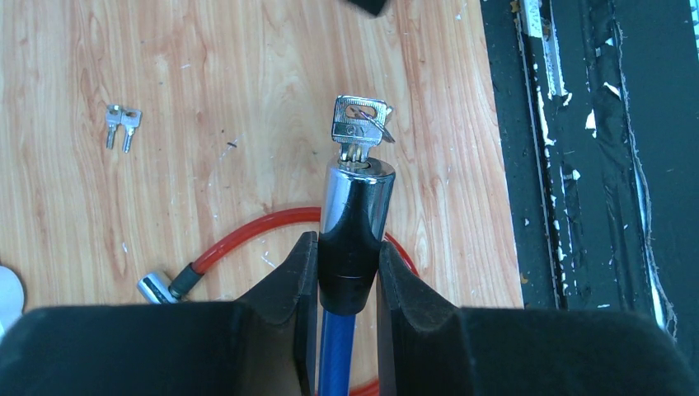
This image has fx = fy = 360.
[request] Out of the surface at (99,128) and the surface at (588,245), which is closer in?
[reply] surface at (588,245)
[request] How far from the camera would you say the surface at (592,305) is in millimetres? No need to be exact. Number only.
[reply] 277
[request] Can you estimate how far the surface at (507,101) is from the surface at (99,128) in millimetres? No need to be exact. Number only.
[reply] 378
[request] The surface at (592,305) from the surface at (590,133), distance in millimetres? No need to be exact. Number only.
[reply] 136
